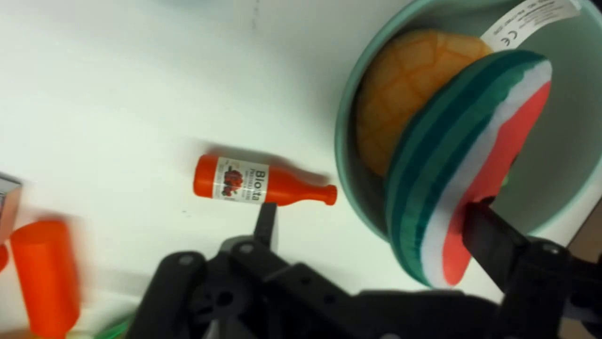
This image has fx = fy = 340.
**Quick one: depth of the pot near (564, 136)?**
22.6 centimeters

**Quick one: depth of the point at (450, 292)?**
9.9 centimeters

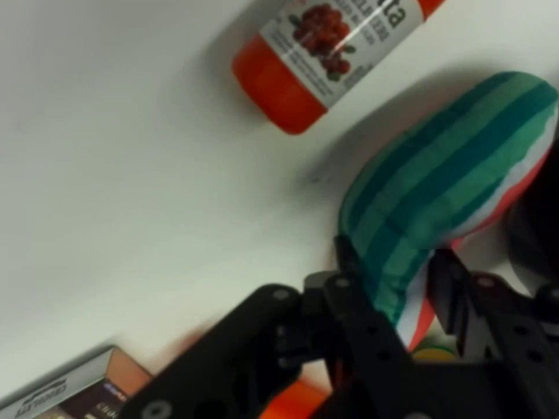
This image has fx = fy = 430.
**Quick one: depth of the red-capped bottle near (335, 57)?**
11.8 centimeters

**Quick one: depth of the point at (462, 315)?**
12.6 centimeters

